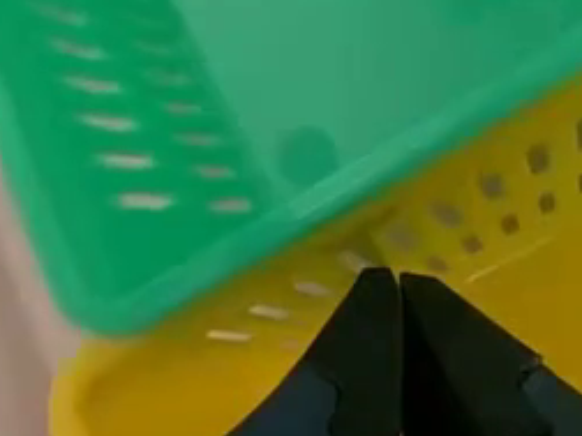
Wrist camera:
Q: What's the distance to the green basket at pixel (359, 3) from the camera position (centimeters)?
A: ~15.1 centimeters.
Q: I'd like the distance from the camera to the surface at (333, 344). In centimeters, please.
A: ~8.0 centimeters.
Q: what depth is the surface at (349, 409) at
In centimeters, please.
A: ~6.7 centimeters.
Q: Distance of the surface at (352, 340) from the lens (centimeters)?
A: ~8.1 centimeters.
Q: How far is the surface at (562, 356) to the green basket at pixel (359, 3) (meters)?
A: ~0.079 meters.
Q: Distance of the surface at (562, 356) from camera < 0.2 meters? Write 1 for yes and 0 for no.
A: 1
